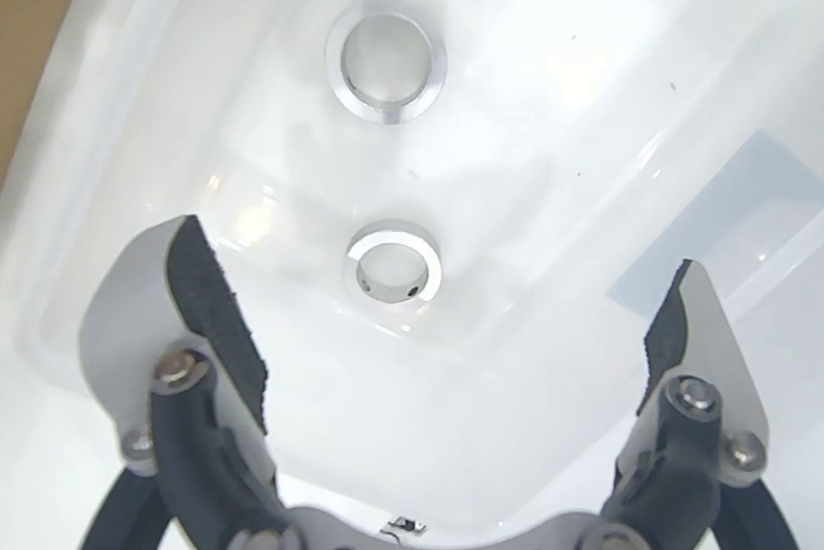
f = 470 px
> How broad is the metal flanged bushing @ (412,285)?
4.7 centimeters
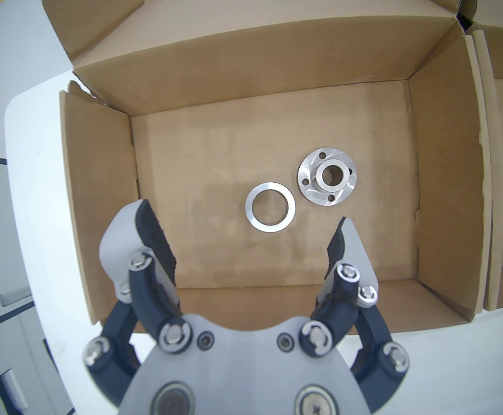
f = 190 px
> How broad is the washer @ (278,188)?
4.8 centimeters
